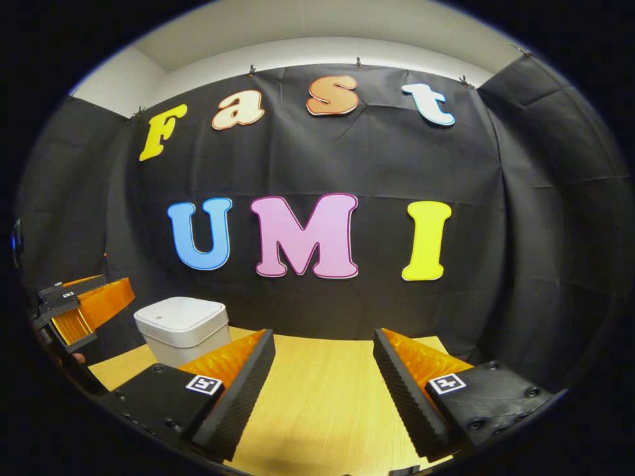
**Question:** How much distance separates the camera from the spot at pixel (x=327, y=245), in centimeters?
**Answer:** 67.0 centimeters

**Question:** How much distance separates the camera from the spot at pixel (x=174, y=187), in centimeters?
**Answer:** 68.8 centimeters

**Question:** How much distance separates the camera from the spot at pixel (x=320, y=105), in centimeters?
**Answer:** 63.8 centimeters

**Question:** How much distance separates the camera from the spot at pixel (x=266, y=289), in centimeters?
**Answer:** 72.9 centimeters

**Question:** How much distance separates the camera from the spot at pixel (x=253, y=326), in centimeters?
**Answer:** 78.5 centimeters

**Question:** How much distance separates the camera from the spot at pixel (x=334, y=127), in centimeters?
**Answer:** 63.6 centimeters

